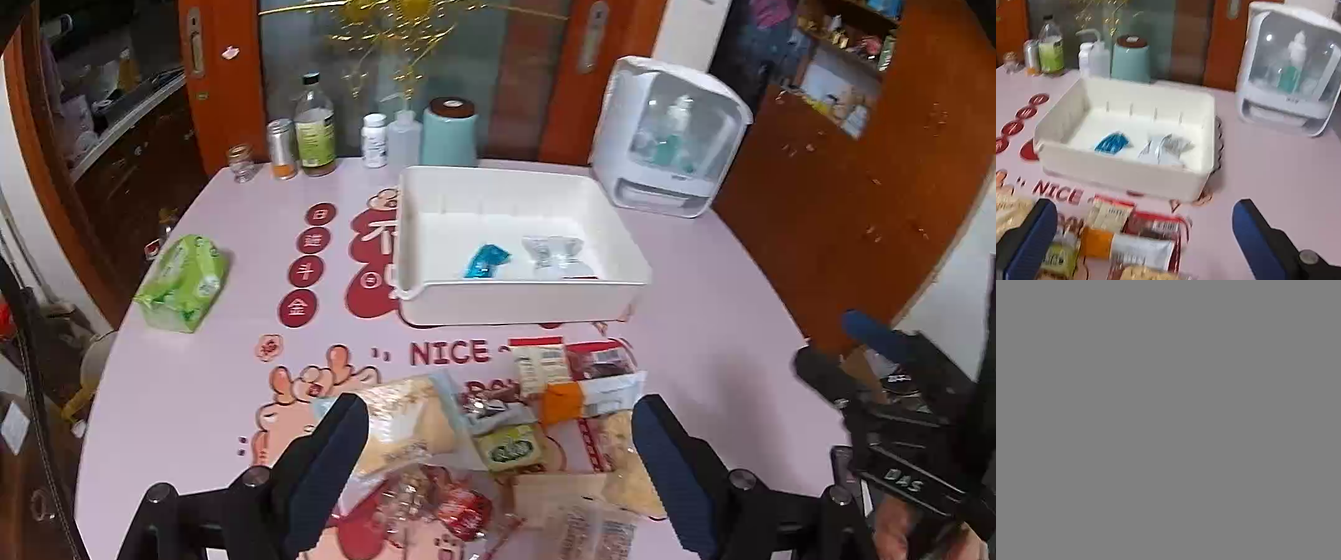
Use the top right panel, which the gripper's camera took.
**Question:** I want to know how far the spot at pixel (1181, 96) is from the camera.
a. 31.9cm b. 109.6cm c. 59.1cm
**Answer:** c

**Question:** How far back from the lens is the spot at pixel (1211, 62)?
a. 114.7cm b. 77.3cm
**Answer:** b

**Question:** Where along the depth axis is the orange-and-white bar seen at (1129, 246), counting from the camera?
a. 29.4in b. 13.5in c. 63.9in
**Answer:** b

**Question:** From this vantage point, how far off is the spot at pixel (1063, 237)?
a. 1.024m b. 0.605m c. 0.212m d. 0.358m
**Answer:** d

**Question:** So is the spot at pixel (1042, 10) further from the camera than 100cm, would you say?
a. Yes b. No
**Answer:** b

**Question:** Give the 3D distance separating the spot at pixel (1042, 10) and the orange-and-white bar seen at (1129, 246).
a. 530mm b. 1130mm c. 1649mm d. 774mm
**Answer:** d

